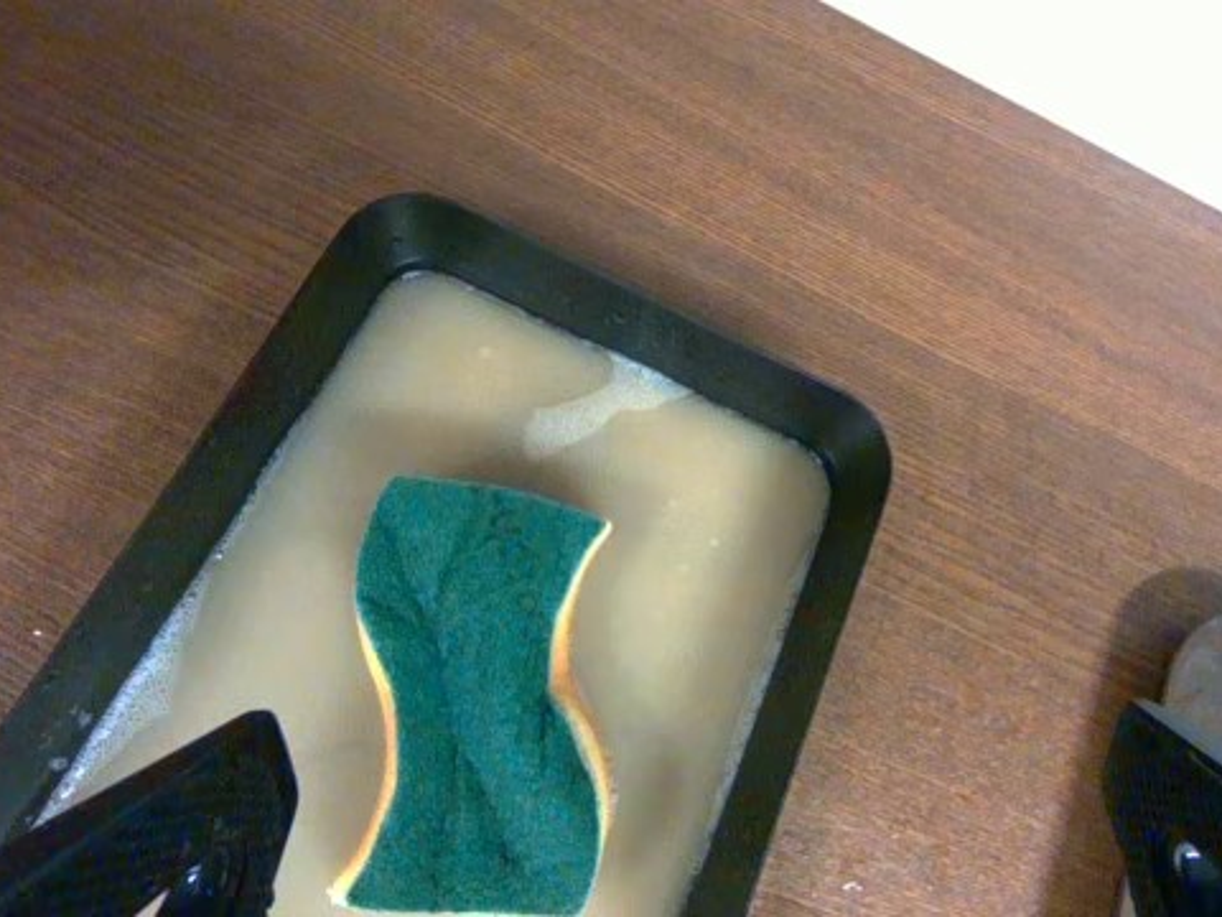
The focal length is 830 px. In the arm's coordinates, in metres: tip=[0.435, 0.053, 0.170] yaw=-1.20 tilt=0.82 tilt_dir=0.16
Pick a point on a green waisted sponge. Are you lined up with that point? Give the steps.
Green waisted sponge: at (484, 839)
Spot straight below the gripper: (581, 750)
Offset right in the image ≈ -0.024 m
Offset up in the image ≈ -0.023 m
Image right, in the arm's axes = (cos(yaw), sin(yaw)) = (cos(-1.20), sin(-1.20)) = (0.362, -0.932)
Image up, in the arm's axes = (-sin(yaw), cos(yaw)) = (0.932, 0.362)
Move = offset right * image right + offset up * image up = -0.024 * (0.362, -0.932) + (-0.023) * (0.932, 0.362) = (-0.030, 0.014) m
Goal = tip + move = (0.435, 0.053) + (-0.030, 0.014) = (0.405, 0.067) m
Distance to move = sqrt((-0.030)^2 + 0.014^2) = 0.033 m
Lined up (within 0.02 m)? 0.033 >= 0.02, so no
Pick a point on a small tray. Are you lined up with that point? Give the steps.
Small tray: at (411, 233)
Spot straight below the gripper: (581, 750)
Offset right in the image ≈ -0.065 m
Offset up in the image ≈ 0.163 m
Image right, in the arm's axes = (cos(yaw), sin(yaw)) = (cos(-1.20), sin(-1.20)) = (0.362, -0.932)
Image up, in the arm's axes = (-sin(yaw), cos(yaw)) = (0.932, 0.362)
Move = offset right * image right + offset up * image up = -0.065 * (0.362, -0.932) + 0.163 * (0.932, 0.362) = (0.128, 0.120) m
Goal = tip + move = (0.435, 0.053) + (0.128, 0.120) = (0.563, 0.173) m
Distance to move = sqrt(0.128^2 + 0.120^2) = 0.175 m
Lined up (within 0.02 m)? 0.175 >= 0.02, so no
